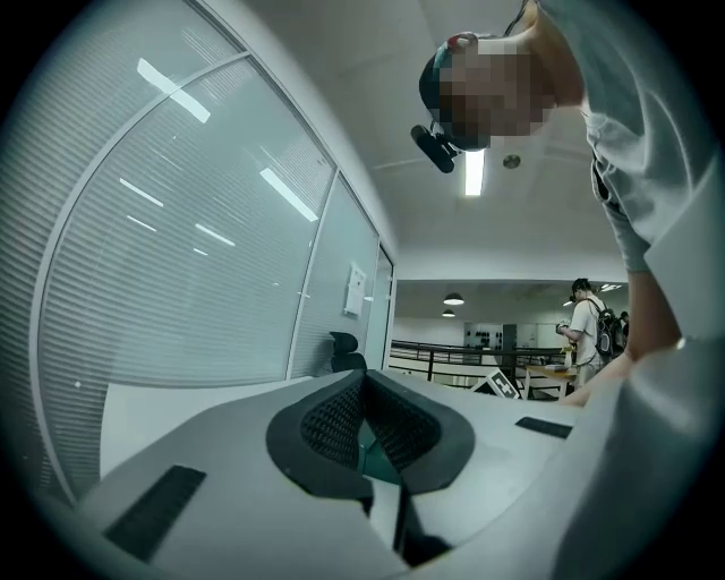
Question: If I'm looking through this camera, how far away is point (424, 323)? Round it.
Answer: 799 centimeters.

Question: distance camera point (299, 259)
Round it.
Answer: 104 centimeters.

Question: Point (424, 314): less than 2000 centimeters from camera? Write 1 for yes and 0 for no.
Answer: 1

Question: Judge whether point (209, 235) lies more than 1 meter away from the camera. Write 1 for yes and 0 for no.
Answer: 0

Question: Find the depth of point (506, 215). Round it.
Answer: 295 centimeters.

